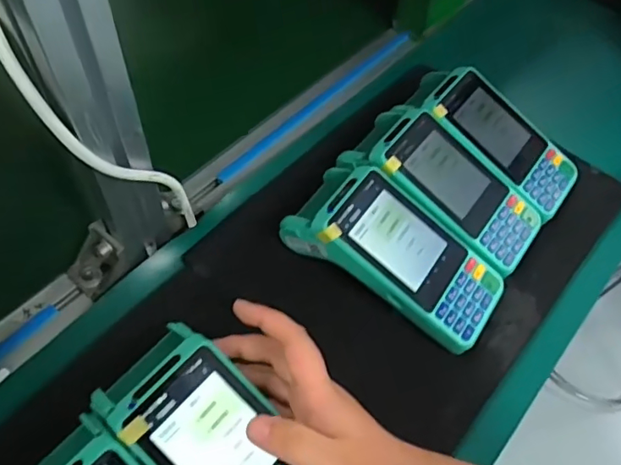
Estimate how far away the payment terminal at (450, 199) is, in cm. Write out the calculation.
Edge pixels: (376, 117), (529, 246)
Physical size ~ 16.9 cm
Size in pixels = sqrt((529 - 376)**2 + (246 - 117)**2) = 200 px
Focal length ~ 550 px
Depth = focal length * physical size / size in pixels = 550 * 16.9 / 200 = 46.5 cm
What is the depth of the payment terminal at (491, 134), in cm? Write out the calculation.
Edge pixels: (426, 76), (567, 195)
Physical size ~ 16.7 cm
Size in pixels = sqrt((567 - 426)**2 + (195 - 76)**2) = 185 px
Depth = focal length * physical size / size in pixels = 550 * 16.7 / 185 = 49.6 cm
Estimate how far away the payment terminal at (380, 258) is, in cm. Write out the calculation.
Edge pixels: (313, 196), (493, 311)
Physical size ~ 16.5 cm
Size in pixels = sqrt((493 - 313)**2 + (311 - 196)**2) = 214 px
Depth = focal length * physical size / size in pixels = 550 * 16.5 / 214 = 42.4 cm
